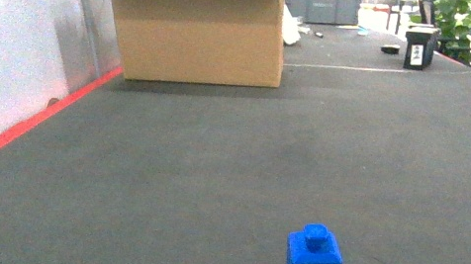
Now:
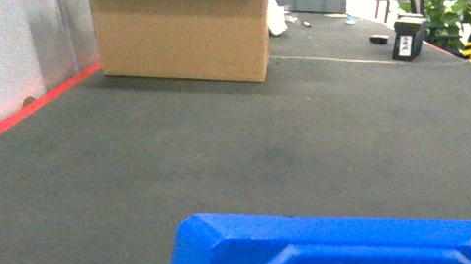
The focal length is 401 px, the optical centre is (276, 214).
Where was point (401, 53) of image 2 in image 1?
[412, 62]
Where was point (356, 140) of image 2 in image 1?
[369, 142]
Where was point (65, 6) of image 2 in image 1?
[90, 13]
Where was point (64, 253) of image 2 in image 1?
[91, 237]
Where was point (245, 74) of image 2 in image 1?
[261, 79]
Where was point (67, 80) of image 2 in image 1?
[89, 83]
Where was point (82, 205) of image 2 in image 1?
[107, 195]
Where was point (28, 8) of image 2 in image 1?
[55, 14]
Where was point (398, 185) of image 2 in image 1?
[410, 182]
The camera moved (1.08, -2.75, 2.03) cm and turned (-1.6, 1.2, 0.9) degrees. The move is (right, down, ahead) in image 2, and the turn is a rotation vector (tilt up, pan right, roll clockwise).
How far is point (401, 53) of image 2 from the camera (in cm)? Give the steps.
Match in image 1: (412, 62)
Lens distortion: small
Without the rotation = (412, 62) rotated by (1.6, -1.2, -0.9) degrees = (402, 48)
Disparity in y = 48 − 53 = -5 px, too small to triangulate
Estimated depth ≈ 148.6 cm
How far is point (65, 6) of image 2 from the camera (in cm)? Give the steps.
Match in image 1: (90, 13)
Lens distortion: small
Without the rotation = (90, 13) rotated by (1.6, -1.2, -0.9) degrees = (74, 0)
Disparity in x = 74 − 65 = 9 px, too small to triangulate
Estimated depth ≈ 109.4 cm
